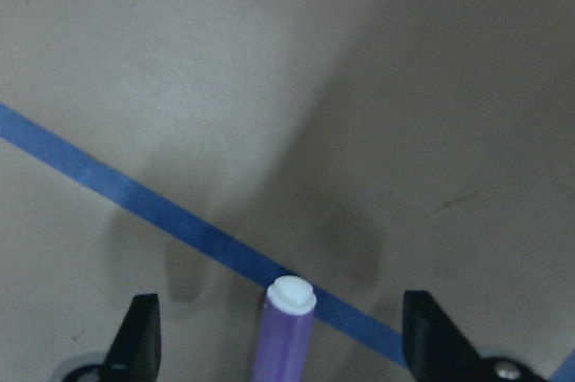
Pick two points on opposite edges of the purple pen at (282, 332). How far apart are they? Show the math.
Physical span ≈ 1.5 cm
Edges: (261, 328), (309, 337)
Span in pixels = √((309 - 261)² + (337 - 328)²) = 49 px
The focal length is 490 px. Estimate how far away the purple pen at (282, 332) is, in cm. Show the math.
Depth = focal length · physical span / span in pixels = 490 · 1.5 / 49 = 15.0 cm
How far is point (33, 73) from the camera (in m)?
0.146
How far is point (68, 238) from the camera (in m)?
0.158
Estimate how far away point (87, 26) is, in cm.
14.2
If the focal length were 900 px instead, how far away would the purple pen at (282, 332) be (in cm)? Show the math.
Depth = focal length · physical span / span in pixels = 900 · 1.5 / 49 = 27.6 cm
